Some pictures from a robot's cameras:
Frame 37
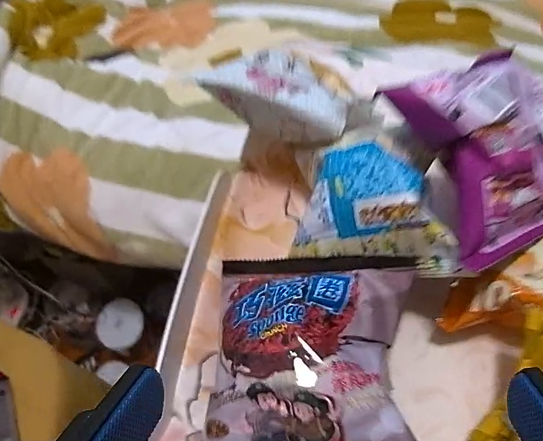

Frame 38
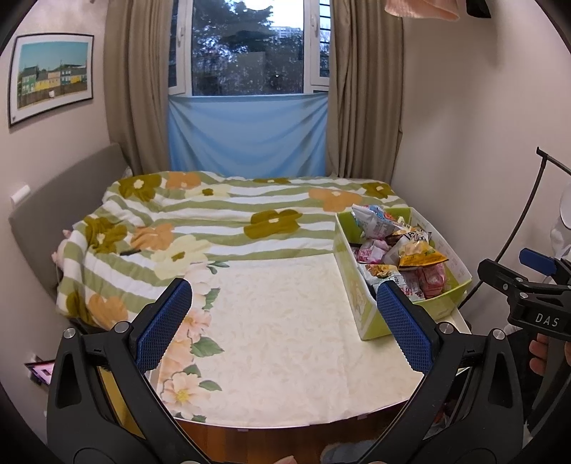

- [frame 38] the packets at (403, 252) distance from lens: 414 mm
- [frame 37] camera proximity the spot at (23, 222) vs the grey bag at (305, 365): the grey bag at (305, 365)
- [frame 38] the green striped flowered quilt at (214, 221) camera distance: 1074 mm
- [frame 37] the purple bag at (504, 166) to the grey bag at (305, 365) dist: 136 mm
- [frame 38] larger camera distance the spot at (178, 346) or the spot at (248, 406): the spot at (178, 346)
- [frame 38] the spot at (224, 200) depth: 1203 mm
